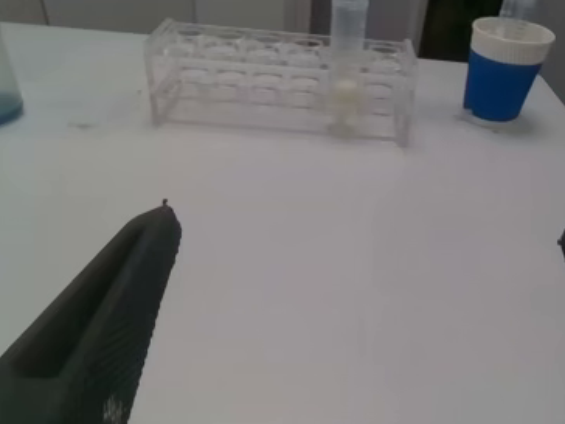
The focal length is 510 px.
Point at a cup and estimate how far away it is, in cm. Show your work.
Pixel: (509, 42)
Opposite edges: (501, 121), (516, 19)
Apparent size = √((516 - 501)² + (121 - 19)²) = 103 px
True size ≈ 9.7 cm
Distance = focal length × true size / apparent size = 510 × 9.7 / 103 = 48.0 cm
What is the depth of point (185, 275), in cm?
32.1
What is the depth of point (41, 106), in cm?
47.9
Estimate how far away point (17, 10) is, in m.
1.301
